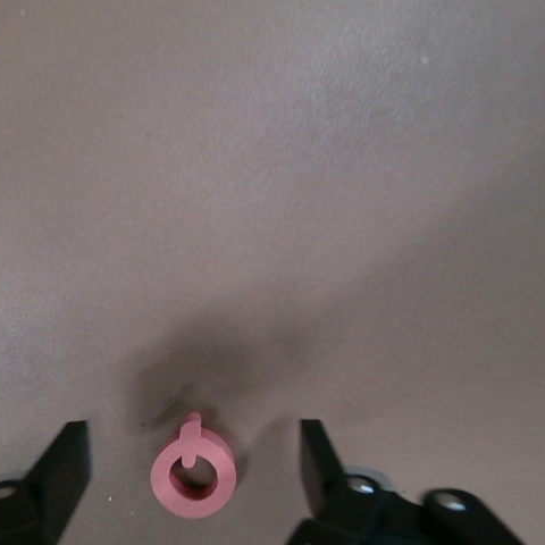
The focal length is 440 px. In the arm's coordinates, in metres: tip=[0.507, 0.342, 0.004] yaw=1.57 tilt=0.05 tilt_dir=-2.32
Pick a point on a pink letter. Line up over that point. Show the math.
Pink letter: at (193, 477)
Where the gripper would land: (194, 431)
Error right in the picture ≈ -0.002 m
Error up in the picture ≈ -0.022 m
Picture right, in the arm's axes = (cos(yaw), sin(yaw)) = (cos(1.57), sin(1.57)) = (0.001, 1.000)
Picture up, in the arm's axes = (-sin(yaw), cos(yaw)) = (-1.000, 0.001)
Move = error right * picture right + error up * picture up = -0.002 * (0.001, 1.000) + (-0.022) * (-1.000, 0.001) = (0.022, -0.002) m
Goal = tip + move = (0.507, 0.342) + (0.022, -0.002) = (0.529, 0.340) m
Length of the move = sqrt(0.022^2 + (-0.002)^2) = 0.022 m
Already lined up (within 0.02 m)? 0.022 >= 0.02, so no
